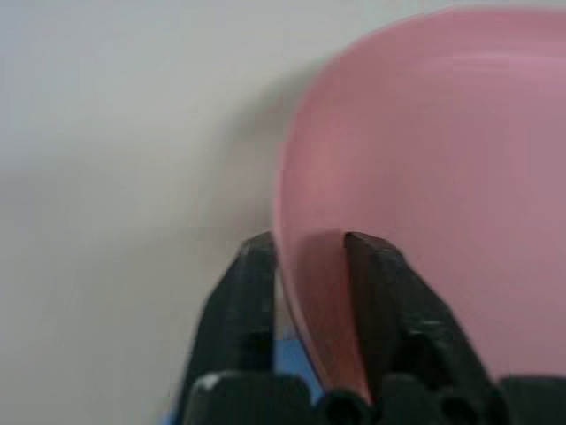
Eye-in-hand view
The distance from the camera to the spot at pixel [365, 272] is 84 millimeters.
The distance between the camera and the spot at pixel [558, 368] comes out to 96 millimeters.
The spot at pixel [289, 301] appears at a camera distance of 87 millimeters.
